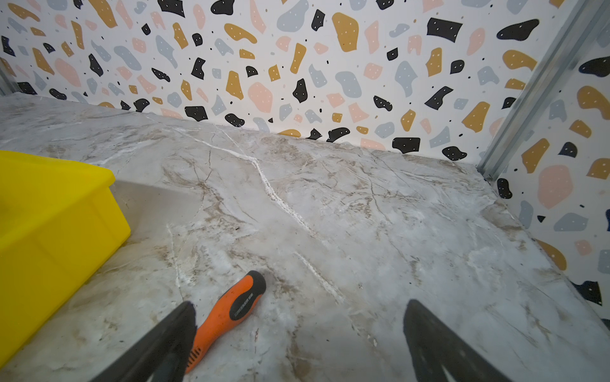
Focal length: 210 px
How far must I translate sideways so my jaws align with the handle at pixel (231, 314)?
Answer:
2.2 in to the left
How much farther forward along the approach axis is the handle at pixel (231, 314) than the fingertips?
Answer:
roughly 1.8 in
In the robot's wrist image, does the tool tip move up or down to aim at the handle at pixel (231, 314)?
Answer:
down
